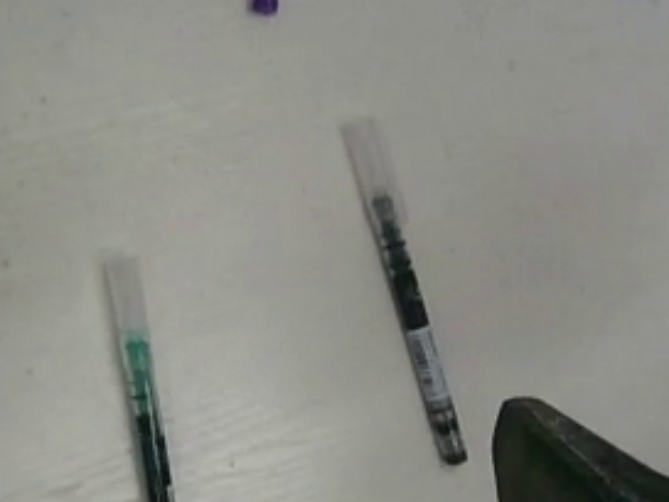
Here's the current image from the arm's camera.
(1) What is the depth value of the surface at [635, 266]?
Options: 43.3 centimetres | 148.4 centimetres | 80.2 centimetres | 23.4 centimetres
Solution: 43.3 centimetres
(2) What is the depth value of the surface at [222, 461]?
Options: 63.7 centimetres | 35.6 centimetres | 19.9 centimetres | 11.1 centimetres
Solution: 35.6 centimetres
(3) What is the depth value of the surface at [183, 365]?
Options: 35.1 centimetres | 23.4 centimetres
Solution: 35.1 centimetres
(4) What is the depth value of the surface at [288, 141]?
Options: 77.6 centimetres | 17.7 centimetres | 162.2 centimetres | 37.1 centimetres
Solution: 37.1 centimetres
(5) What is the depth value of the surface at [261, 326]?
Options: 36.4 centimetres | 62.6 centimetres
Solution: 36.4 centimetres
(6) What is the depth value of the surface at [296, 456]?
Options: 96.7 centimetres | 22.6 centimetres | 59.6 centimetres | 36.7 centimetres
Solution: 36.7 centimetres
